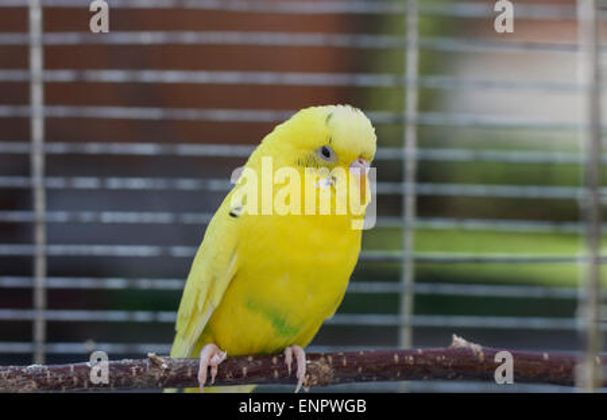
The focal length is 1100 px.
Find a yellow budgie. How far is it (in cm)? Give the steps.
Pixel: (279, 243)
Endpoints: (201, 389), (352, 108)
Size in the image = √((352 − 201)² + (389 − 108)²) = 319 px
True size ≈ 11.0 cm
Distance from the camera = focal length × true size / size in the image = 1100 × 11.0 / 319 = 37.9 cm
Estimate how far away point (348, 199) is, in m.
0.372
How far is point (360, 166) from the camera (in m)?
0.365
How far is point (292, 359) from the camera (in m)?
0.385
